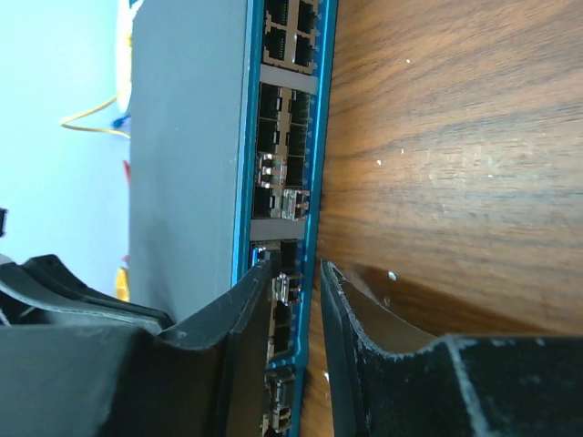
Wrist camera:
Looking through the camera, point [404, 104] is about 0.129 metres away.
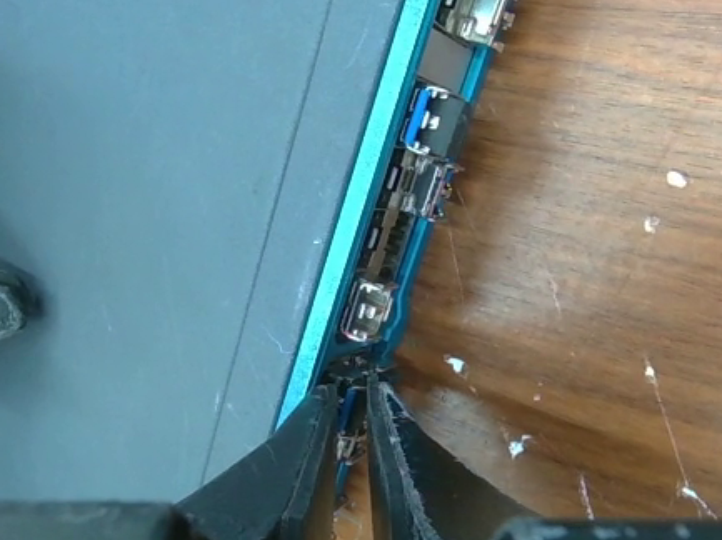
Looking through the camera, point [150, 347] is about 0.167 metres away.
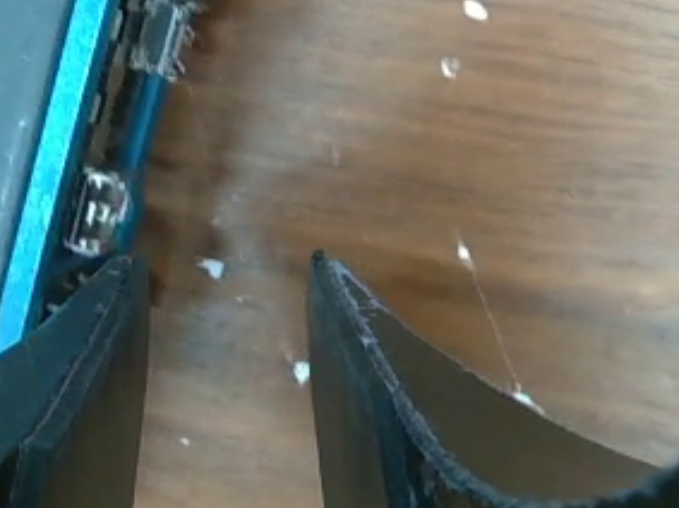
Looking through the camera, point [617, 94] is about 0.159 metres away.
